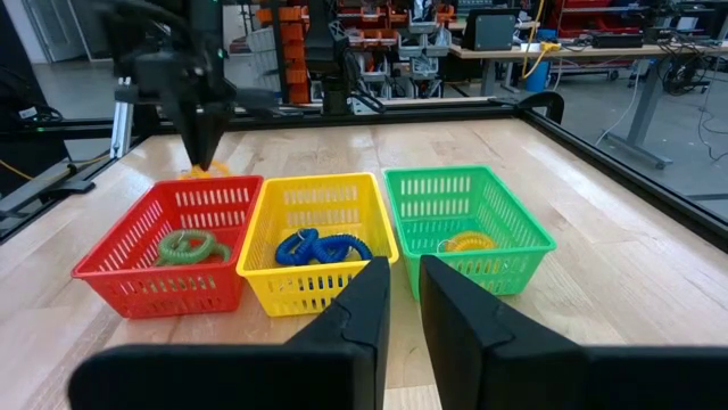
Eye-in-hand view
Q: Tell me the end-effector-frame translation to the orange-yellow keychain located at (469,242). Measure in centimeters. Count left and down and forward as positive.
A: (-8.0, 8.8, 20.2)
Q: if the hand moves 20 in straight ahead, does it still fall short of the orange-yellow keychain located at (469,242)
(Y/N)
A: N
